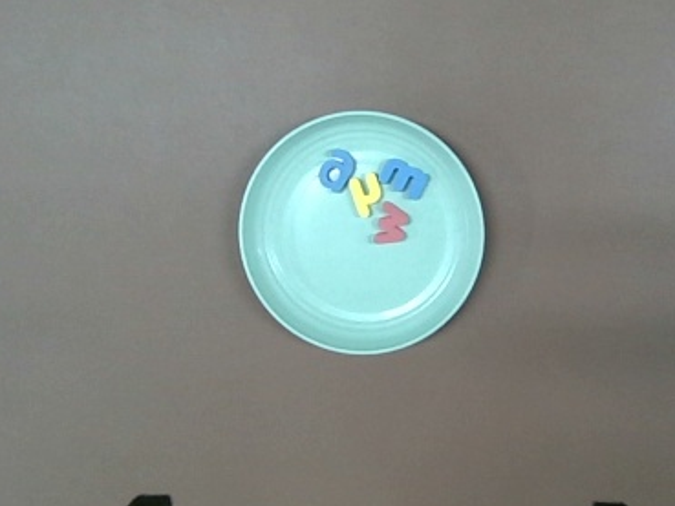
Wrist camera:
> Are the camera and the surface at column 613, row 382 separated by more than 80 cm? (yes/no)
No
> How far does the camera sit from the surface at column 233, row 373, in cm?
63.4 cm
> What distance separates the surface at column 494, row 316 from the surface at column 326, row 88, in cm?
23.8 cm
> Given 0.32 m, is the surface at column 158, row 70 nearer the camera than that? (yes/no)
No
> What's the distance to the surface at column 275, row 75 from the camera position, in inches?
23.3 in
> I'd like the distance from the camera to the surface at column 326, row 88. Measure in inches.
23.2 in
